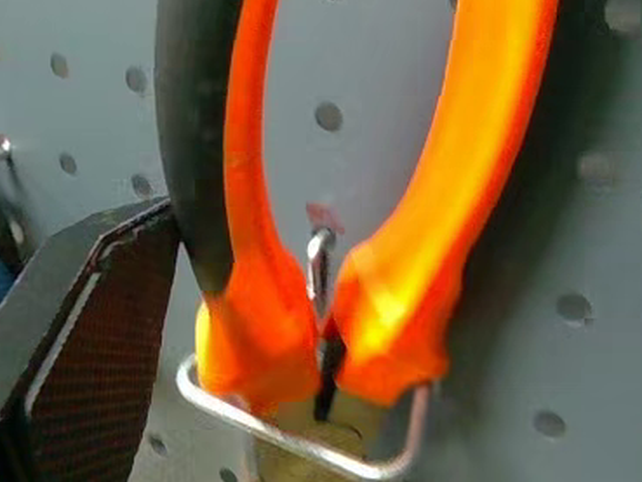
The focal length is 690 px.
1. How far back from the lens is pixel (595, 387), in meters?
In this image, the depth of pixel (595, 387) is roughly 0.118 meters.
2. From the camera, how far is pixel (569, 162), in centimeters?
The distance between the lens and pixel (569, 162) is 10.8 centimeters.
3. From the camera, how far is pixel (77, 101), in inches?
The camera sees pixel (77, 101) at a depth of 6.3 inches.
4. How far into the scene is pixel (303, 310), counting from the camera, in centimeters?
In camera coordinates, pixel (303, 310) has a depth of 10.7 centimeters.
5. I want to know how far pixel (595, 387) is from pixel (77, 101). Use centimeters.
The real-world distance between pixel (595, 387) and pixel (77, 101) is approximately 12.7 centimeters.
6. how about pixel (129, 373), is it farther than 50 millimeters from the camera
Yep
